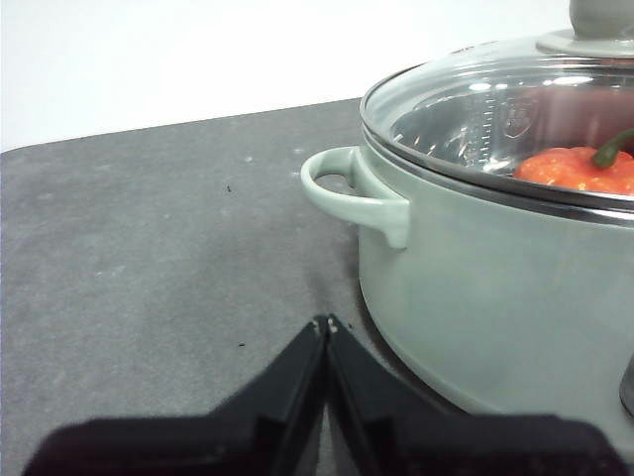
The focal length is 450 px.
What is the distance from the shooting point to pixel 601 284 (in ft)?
0.501

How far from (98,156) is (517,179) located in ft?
2.072

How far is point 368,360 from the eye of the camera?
0.328ft

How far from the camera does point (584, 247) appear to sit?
0.150 m

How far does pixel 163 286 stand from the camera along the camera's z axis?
0.366 metres

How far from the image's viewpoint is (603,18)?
8.66 inches

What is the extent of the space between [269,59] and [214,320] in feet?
1.745

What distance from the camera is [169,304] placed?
346mm

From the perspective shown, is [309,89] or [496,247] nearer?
[496,247]

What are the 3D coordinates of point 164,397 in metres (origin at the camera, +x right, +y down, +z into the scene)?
(-0.096, 0.096, 0.273)

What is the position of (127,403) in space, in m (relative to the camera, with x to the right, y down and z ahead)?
(-0.118, 0.099, 0.272)

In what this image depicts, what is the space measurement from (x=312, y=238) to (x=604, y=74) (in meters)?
0.250

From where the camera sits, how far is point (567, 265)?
0.155 m

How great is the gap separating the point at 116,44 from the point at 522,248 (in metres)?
0.700

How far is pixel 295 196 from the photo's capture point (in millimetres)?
481

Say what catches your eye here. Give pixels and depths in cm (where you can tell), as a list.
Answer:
- pumpkin (580, 169): 25.1 cm
- lid (475, 109)
- steamer (494, 317): 18.2 cm

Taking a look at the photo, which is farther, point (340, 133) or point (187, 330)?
point (340, 133)

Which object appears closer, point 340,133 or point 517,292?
point 517,292
